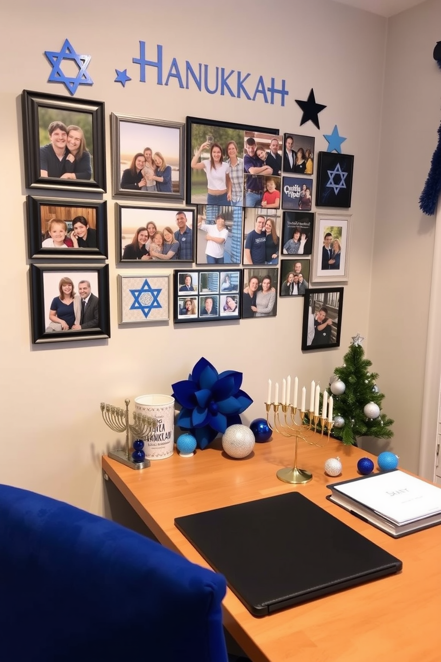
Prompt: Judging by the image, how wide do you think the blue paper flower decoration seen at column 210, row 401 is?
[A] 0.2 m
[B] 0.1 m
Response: [A]

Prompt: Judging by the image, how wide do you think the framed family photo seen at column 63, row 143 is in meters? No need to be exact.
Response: 0.3 m

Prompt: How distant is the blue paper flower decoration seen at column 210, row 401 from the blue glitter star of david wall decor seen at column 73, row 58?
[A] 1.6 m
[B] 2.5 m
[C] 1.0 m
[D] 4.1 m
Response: [C]

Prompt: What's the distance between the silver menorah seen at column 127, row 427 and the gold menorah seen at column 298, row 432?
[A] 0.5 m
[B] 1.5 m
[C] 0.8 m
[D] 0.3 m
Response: [A]

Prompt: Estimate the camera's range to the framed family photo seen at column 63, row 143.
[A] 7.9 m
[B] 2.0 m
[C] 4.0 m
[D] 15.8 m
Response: [B]

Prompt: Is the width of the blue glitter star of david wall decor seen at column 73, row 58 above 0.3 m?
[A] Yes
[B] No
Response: [B]

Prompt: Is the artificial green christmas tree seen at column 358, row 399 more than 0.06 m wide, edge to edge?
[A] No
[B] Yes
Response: [B]

